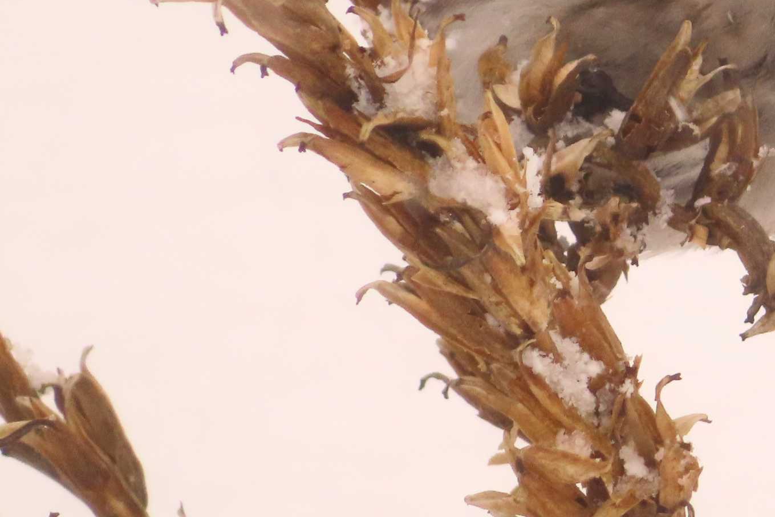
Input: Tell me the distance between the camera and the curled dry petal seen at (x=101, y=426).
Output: About 23.4 centimeters.
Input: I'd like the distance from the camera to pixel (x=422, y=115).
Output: About 23.0 centimeters.
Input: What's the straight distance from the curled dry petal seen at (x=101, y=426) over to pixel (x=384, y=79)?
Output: About 5.4 centimeters.
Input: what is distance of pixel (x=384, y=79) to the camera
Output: About 23.1 centimeters.
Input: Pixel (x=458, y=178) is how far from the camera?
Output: About 23.1 centimeters.
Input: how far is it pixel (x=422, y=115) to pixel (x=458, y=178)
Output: About 0.9 centimeters.
